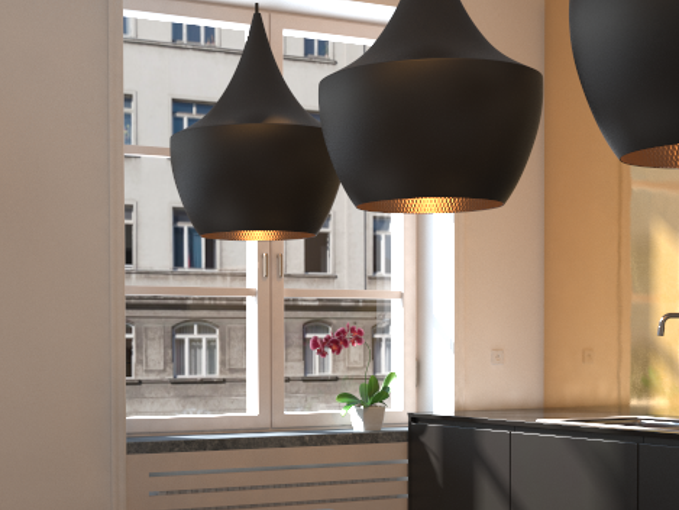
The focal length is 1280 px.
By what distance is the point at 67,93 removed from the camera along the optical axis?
449cm

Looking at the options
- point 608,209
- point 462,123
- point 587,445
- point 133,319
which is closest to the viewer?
point 462,123

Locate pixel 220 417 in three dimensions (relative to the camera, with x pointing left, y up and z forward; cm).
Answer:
(46, -64, 496)

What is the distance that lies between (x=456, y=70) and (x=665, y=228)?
2.91 m

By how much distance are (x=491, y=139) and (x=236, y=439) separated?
106 inches

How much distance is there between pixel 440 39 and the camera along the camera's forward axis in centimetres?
231

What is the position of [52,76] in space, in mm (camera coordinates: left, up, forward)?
(996, 619, 4470)

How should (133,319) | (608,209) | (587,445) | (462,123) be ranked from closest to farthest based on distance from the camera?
(462,123) < (587,445) < (608,209) < (133,319)

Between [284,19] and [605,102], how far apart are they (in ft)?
11.7

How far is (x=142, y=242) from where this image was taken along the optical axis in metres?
52.1

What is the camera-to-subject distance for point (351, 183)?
7.72 ft

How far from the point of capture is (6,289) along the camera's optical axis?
14.2 ft

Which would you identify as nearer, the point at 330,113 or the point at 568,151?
the point at 330,113

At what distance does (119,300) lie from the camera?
14.8ft

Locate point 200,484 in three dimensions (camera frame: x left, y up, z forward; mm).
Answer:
(510, -843, 4638)

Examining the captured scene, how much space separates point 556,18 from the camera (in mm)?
5535

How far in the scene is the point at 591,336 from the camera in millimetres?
5255

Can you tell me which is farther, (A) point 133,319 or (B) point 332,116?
(A) point 133,319

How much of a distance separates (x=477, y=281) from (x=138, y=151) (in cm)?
150

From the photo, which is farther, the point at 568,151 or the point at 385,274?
the point at 385,274

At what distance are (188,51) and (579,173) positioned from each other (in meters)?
49.3

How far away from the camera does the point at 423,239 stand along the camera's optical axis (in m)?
5.47

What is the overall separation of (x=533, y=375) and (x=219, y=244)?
47629 mm
